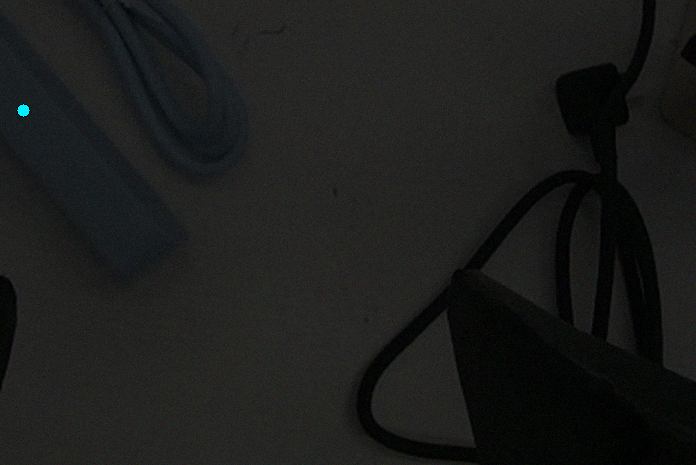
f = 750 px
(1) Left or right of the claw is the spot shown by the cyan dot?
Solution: Left
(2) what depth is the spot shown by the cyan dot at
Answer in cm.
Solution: 31.5 centimeters
